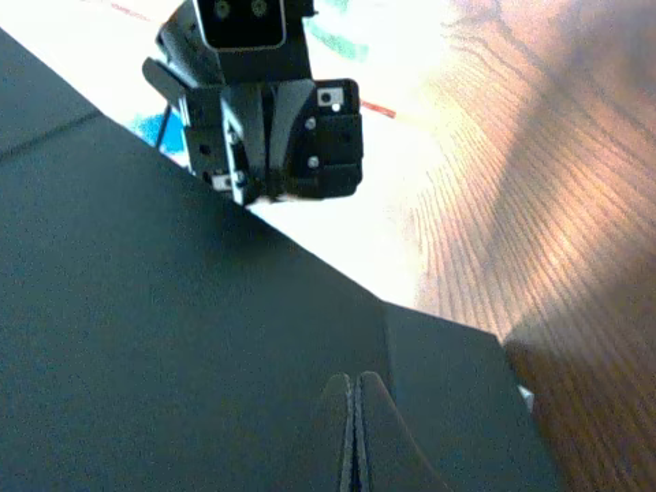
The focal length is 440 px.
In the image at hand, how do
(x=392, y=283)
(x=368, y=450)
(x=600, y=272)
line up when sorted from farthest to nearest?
(x=392, y=283)
(x=600, y=272)
(x=368, y=450)

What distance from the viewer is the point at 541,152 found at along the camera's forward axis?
0.300 meters

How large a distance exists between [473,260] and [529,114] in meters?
0.122

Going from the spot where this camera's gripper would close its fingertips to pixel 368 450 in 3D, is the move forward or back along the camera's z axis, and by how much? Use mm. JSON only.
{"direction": "back", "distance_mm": 31}

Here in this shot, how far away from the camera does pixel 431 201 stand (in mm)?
501

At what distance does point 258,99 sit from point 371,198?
2.026 feet

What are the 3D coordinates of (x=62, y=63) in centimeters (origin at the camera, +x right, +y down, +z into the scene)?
(-65.2, -44.9, 111.0)

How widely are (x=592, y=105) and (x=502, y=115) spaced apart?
0.414ft

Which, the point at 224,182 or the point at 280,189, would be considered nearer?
the point at 280,189

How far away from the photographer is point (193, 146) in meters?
0.259

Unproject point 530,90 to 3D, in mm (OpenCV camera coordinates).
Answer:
(163, -124, 345)

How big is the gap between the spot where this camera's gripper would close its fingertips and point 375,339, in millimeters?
124

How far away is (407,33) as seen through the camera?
3.361 ft

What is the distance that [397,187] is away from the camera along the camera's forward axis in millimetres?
673

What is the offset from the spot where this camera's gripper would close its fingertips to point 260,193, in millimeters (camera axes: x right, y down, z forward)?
(-33, -57, 99)

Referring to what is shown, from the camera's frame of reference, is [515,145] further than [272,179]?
Yes

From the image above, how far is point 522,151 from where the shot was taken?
0.329 meters

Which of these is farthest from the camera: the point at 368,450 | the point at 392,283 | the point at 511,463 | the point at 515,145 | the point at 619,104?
the point at 392,283

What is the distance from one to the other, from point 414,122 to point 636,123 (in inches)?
19.53

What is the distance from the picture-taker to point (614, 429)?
178 mm

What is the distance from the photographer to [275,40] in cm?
23.2

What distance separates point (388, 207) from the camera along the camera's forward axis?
68.3cm

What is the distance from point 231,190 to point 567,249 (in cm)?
19.8

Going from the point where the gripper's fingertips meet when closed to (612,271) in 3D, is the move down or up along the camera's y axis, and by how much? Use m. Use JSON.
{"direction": "up", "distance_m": 0.022}

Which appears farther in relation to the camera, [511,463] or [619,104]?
[619,104]

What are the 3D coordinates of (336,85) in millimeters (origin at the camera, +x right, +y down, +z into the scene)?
(5, -92, 253)

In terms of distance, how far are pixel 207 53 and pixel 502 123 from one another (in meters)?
0.246
